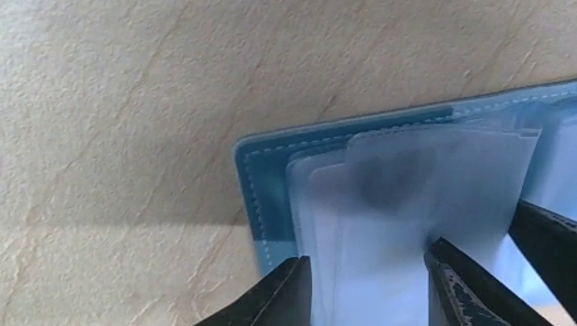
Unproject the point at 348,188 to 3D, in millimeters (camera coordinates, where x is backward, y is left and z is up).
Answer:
(-150, -17, -7)

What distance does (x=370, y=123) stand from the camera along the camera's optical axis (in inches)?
5.66

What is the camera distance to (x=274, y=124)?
14.1 cm

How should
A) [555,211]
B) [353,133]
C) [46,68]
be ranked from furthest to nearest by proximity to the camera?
[555,211], [353,133], [46,68]

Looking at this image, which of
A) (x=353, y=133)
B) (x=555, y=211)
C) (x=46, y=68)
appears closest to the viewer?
(x=46, y=68)

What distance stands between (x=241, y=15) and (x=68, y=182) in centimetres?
5.8

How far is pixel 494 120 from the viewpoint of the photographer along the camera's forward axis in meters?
0.15

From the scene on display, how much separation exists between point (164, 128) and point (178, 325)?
7.5 centimetres

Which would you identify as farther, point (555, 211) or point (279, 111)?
point (555, 211)

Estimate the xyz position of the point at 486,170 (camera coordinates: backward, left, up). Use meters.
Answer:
(-0.152, -0.057, -0.002)

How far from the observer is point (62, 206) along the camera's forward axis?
14.6cm

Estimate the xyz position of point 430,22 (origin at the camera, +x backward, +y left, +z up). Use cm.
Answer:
(-12.9, -3.4, 3.4)

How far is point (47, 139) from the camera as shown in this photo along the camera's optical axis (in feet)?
0.44

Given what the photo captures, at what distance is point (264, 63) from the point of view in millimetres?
130

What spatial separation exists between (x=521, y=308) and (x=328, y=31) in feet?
0.26

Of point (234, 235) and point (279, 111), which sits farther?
point (234, 235)

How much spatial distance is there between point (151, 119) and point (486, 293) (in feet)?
0.29

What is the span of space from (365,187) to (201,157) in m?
0.04

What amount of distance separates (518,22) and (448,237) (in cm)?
6.8

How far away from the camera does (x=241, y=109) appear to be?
0.448 feet

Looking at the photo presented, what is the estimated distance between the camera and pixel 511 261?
0.574 ft

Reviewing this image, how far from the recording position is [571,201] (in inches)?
6.48

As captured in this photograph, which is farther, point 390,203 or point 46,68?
point 390,203
